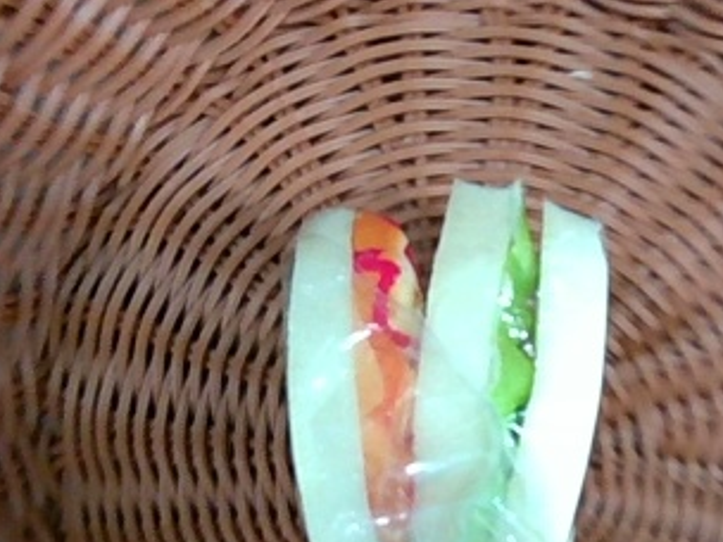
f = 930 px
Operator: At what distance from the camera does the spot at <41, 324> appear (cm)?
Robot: It's 24.0 cm away.
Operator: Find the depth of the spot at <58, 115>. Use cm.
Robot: That's 21.8 cm.
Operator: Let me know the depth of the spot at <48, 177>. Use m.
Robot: I'd say 0.226 m.
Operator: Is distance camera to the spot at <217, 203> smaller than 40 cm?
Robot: yes
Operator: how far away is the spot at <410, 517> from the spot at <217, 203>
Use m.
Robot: approx 0.113 m
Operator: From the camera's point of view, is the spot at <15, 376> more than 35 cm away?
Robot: no
